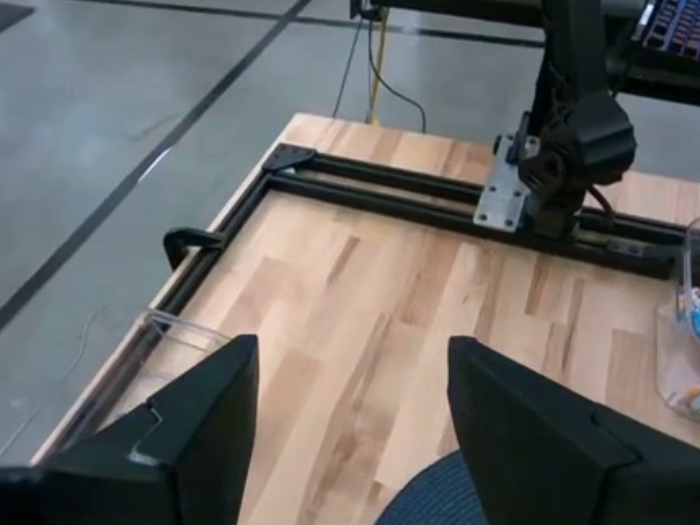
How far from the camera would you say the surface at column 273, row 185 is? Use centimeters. 73.2 cm.
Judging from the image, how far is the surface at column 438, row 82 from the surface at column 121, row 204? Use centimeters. approx 151.1 cm
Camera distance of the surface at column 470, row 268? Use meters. Looks like 0.629 m.
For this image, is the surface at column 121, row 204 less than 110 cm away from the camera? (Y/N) N
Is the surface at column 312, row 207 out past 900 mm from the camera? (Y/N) N
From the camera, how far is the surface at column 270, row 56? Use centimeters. I'd say 275.4 cm.
